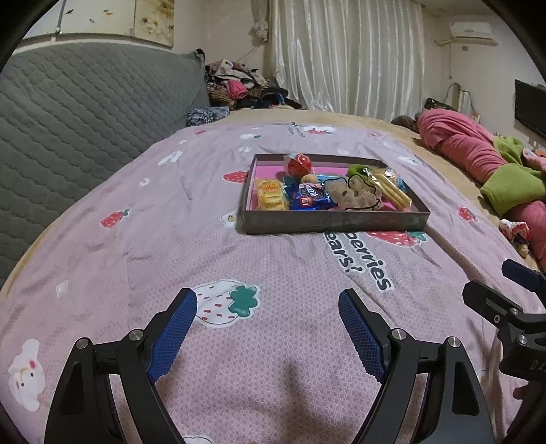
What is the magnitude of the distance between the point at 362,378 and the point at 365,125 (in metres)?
1.287

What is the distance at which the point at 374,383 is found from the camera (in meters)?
0.122

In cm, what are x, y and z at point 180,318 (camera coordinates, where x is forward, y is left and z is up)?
(9.3, 4.5, -4.2)

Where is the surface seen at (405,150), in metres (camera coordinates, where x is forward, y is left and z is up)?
(0.623, -0.505, 0.310)

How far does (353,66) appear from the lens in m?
1.844

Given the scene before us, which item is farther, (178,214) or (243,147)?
(243,147)

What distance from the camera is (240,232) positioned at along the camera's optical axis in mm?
290

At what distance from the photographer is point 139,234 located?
0.271 meters

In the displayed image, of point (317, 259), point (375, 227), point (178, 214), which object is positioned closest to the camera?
point (317, 259)

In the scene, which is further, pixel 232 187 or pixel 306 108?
pixel 306 108

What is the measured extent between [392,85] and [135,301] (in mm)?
3269

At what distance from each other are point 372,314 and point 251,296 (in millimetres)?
134

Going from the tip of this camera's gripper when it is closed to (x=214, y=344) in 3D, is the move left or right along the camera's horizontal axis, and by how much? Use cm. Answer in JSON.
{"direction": "left", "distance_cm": 4.7}

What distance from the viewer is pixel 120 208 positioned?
32.4 cm

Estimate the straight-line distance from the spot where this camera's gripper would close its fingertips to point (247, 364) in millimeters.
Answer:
74

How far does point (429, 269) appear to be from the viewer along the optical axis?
212 mm

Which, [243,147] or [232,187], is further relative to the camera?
[243,147]

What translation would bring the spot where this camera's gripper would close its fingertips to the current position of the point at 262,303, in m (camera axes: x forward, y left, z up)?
(0.066, 0.007, -0.032)

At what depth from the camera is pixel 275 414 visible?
0.110 meters

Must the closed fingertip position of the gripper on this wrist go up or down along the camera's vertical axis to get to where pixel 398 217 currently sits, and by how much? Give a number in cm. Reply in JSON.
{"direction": "up", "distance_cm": 6.1}

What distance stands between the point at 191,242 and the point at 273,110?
1467 mm

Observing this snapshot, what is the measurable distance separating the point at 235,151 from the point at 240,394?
1.764 feet

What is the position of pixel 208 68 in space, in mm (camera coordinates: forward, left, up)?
(1565, 617, 1660)

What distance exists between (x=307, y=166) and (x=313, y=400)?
14.18 inches

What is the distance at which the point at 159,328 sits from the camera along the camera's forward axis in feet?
0.249

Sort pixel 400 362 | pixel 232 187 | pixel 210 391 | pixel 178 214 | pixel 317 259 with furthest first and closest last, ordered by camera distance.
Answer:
pixel 232 187 > pixel 178 214 > pixel 317 259 > pixel 210 391 > pixel 400 362

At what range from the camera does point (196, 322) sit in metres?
0.174
